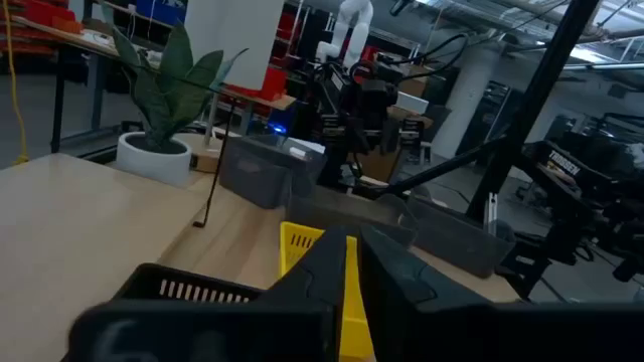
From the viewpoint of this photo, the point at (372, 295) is 8.3 centimeters away.
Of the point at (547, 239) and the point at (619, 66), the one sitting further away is the point at (619, 66).
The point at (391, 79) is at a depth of 61.9 centimeters.
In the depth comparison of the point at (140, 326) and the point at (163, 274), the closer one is the point at (140, 326).
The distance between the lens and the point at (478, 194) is 76.7 centimeters.
